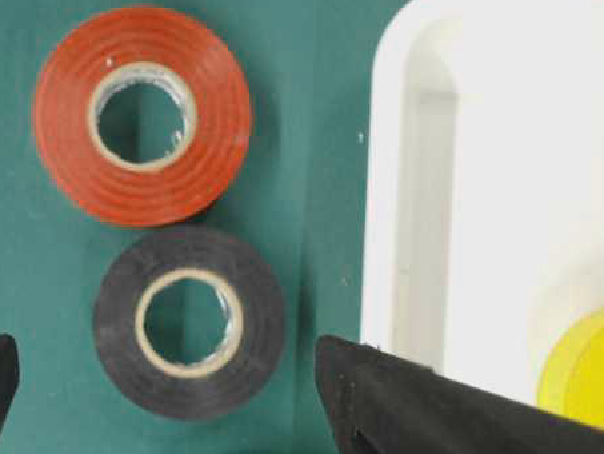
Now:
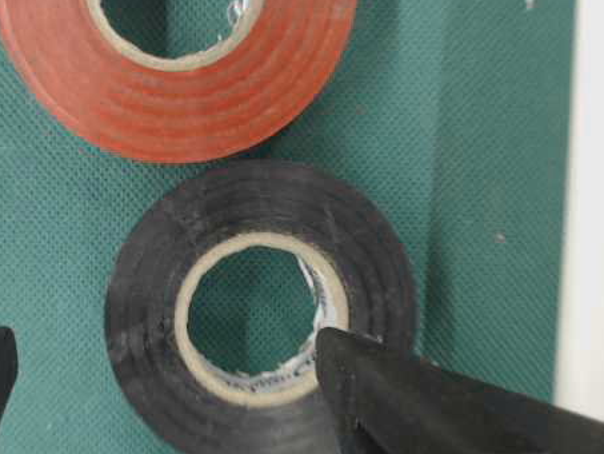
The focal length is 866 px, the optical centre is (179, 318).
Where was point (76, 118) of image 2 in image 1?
[80, 197]
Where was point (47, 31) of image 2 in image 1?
[65, 146]
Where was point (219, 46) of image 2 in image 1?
[167, 157]
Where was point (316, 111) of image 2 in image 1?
[228, 198]
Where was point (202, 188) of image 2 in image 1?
[154, 242]
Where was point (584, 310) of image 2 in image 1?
[374, 316]
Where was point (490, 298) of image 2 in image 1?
[337, 318]
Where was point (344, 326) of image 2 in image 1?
[240, 328]
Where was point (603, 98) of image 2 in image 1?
[382, 195]
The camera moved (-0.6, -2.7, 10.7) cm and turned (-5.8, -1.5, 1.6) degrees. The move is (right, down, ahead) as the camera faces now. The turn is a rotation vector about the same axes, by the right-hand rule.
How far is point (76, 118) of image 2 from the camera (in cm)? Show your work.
In image 1: (80, 197)
Lens distortion: small
With the camera's turn undone = (80, 197) rotated by (5.8, 1.5, -1.6) degrees = (97, 109)
Parallax in x = 97 − 76 = 21 px
Pixels from centre = 97 − 179 = -82 px
Depth = (focal length × move right − pixels from centre × move ahead) ÷ parallax = (866 × (-0.6) − (-82) × 10.7) ÷ 21 = (-519.6 − (-877.4)) ÷ 21 = 357.8 ÷ 21 = 17.0 cm
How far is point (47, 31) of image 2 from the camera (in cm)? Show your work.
In image 1: (65, 146)
Lens distortion: small
With the camera's turn undone = (65, 146) rotated by (5.8, 1.5, -1.6) degrees = (79, 56)
Parallax in x = 79 − 47 = 32 px
Pixels from centre = 79 − 179 = -100 px
Depth = (focal length × move right − pixels from centre × move ahead) ÷ parallax = (866 × (-0.6) − (-100) × 10.7) ÷ 32 = (-519.6 − (-1070)) ÷ 32 = 550.4 ÷ 32 = 17.2 cm
